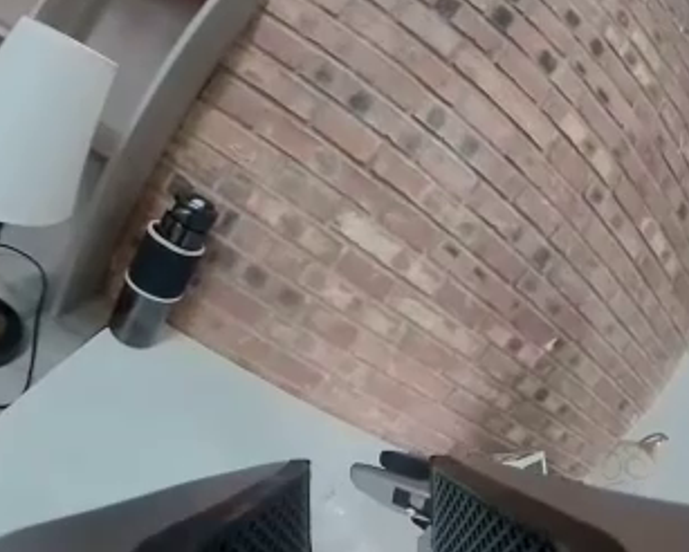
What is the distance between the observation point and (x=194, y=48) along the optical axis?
1.303 feet

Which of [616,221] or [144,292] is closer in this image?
[144,292]

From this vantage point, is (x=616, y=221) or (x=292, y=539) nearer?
(x=292, y=539)

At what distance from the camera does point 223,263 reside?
0.587 m

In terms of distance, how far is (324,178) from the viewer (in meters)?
0.559

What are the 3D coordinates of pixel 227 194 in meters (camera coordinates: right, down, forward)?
(-0.197, -0.139, 0.557)

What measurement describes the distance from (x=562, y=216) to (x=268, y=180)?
562 mm

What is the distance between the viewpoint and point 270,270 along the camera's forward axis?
1.951ft

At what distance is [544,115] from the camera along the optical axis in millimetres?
545

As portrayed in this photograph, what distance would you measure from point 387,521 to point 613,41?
3.387 feet

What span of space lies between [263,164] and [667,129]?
0.881m

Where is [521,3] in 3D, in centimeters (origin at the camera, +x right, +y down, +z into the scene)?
(31.6, -51.2, 48.8)

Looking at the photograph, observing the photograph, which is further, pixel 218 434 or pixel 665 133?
pixel 665 133

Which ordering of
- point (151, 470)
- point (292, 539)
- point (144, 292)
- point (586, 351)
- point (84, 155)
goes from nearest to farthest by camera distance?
point (292, 539)
point (84, 155)
point (151, 470)
point (144, 292)
point (586, 351)

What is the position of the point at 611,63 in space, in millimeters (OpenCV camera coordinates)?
(536, -448, 519)

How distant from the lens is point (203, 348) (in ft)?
2.014

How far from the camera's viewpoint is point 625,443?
46.9cm

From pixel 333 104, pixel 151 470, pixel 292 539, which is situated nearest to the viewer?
pixel 292 539

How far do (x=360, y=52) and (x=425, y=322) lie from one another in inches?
19.49

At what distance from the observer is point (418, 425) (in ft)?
2.315

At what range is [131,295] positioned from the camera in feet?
1.512

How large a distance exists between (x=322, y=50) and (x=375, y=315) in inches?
18.56

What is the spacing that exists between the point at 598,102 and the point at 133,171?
0.845 m
